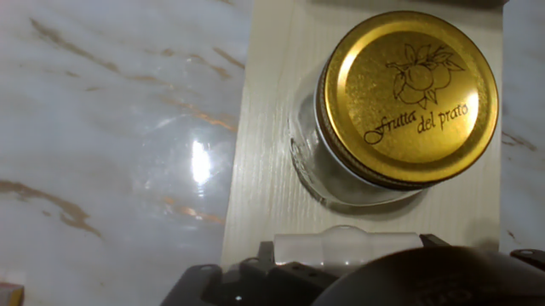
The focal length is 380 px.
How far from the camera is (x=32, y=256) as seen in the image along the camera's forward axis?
0.333m

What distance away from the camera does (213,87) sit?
1.222 feet

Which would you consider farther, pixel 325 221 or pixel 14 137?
pixel 14 137

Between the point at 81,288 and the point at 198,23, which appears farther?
the point at 198,23

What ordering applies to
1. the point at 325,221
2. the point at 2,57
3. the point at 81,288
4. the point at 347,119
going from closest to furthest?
the point at 347,119, the point at 325,221, the point at 81,288, the point at 2,57

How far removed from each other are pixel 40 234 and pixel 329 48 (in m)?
0.291

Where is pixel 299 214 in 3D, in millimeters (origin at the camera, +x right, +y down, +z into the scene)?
(13, 36, 229)

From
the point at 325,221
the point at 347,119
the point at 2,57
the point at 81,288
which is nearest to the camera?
the point at 347,119

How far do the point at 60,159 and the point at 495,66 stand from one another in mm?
357

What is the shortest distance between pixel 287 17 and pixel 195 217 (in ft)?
0.645

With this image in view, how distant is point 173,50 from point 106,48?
0.205 feet

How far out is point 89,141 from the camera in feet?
1.159

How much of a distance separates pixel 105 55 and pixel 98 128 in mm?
71

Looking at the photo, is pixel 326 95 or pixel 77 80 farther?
pixel 77 80

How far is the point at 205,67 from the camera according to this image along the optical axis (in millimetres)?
375

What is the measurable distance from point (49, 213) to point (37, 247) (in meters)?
0.030

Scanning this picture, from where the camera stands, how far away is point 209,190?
1.171 ft

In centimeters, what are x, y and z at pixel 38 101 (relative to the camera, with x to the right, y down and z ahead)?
(-21.9, -4.9, 35.5)

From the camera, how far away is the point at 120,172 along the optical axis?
0.352 m

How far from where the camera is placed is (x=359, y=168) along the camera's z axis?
149 millimetres

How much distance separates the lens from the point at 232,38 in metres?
0.382

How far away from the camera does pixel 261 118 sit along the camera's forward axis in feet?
0.775

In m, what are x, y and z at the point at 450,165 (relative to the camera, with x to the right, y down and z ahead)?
(0.066, 0.004, 0.148)
